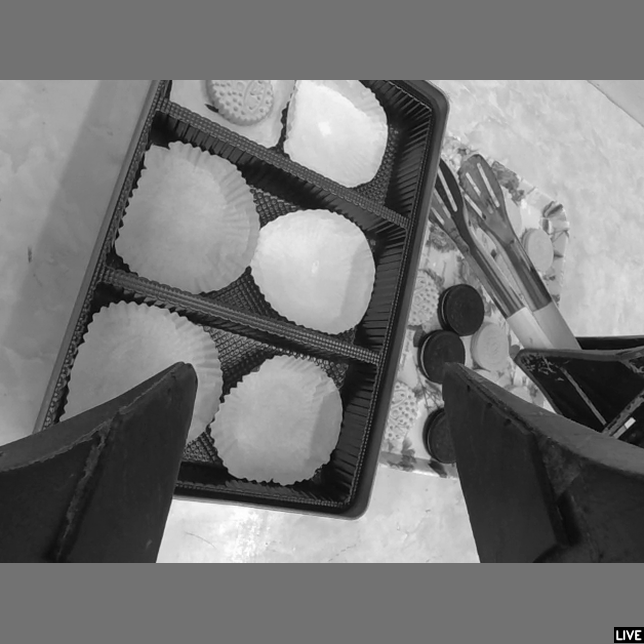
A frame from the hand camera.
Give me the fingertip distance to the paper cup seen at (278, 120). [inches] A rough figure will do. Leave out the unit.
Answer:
10
